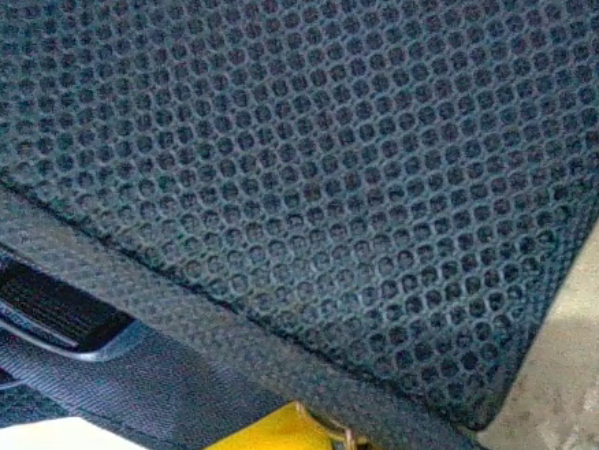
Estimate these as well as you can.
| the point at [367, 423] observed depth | 0.07 meters |
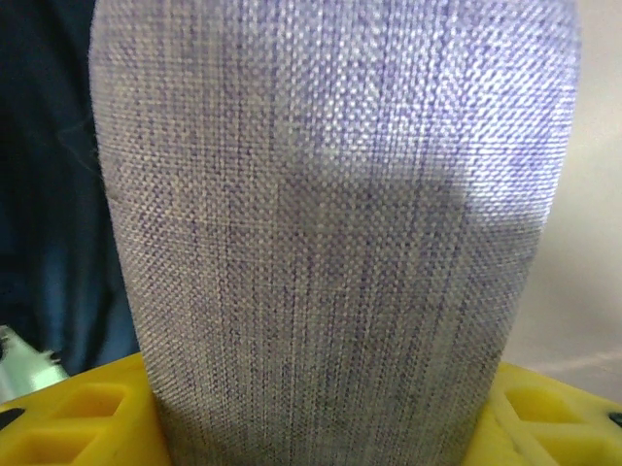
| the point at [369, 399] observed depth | 0.06 meters |
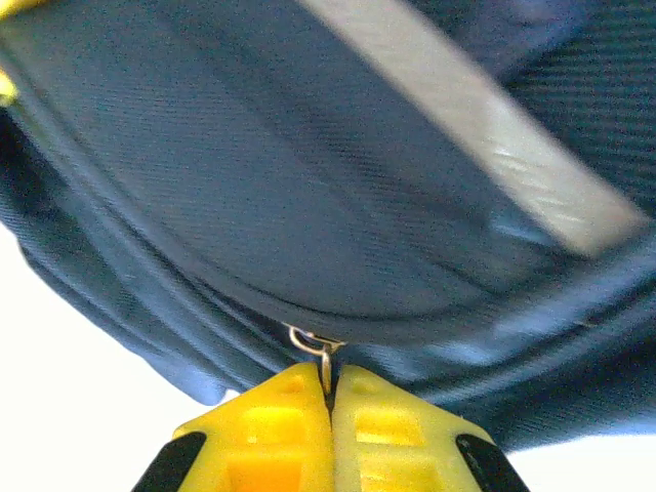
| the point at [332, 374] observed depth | 0.09 meters |
